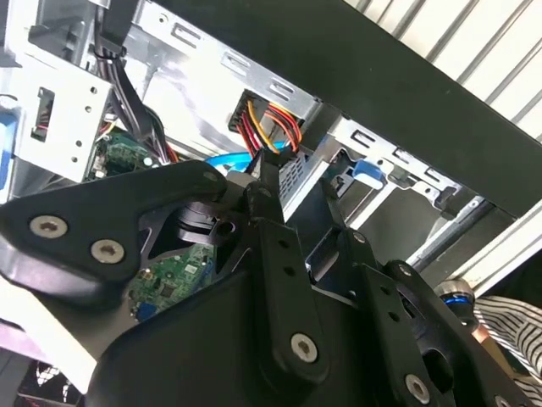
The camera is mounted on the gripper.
Which has the lower depth value, pixel column 85, row 37 or pixel column 93, row 354?
Answer: That's pixel column 93, row 354.
Which has the lower depth value, pixel column 91, row 278 or pixel column 383, row 174?
Answer: That's pixel column 91, row 278.
Which has the lower depth value, pixel column 243, row 204 or pixel column 408, row 239?
Answer: That's pixel column 243, row 204.
How far is pixel column 93, row 354 located from pixel column 85, row 37?
Answer: About 0.19 m.
If I'm looking through this camera, how far away is pixel column 72, row 275?
Answer: About 0.06 m from the camera.
